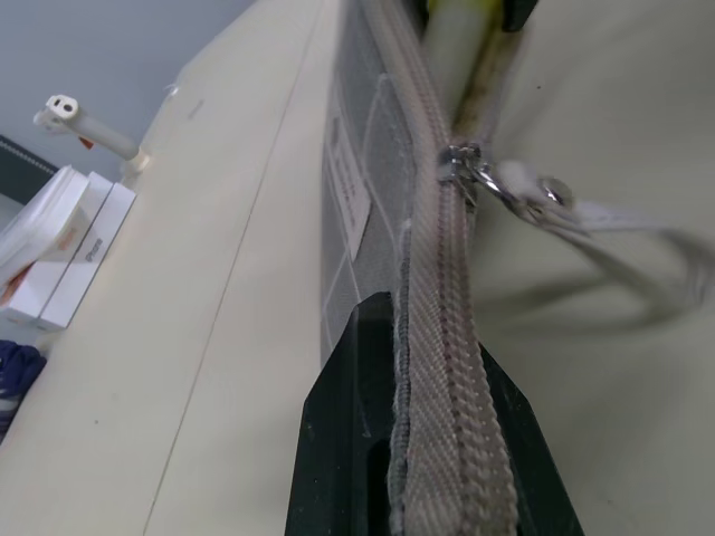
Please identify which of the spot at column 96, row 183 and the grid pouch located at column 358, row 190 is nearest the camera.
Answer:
grid pouch located at column 358, row 190
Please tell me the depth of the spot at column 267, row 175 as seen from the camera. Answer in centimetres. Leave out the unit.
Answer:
31
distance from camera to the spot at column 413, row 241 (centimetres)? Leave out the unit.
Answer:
7
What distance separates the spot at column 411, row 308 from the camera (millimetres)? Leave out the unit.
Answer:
65
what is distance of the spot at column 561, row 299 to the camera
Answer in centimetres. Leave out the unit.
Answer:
12
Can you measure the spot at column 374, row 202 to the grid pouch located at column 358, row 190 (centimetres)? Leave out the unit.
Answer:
2
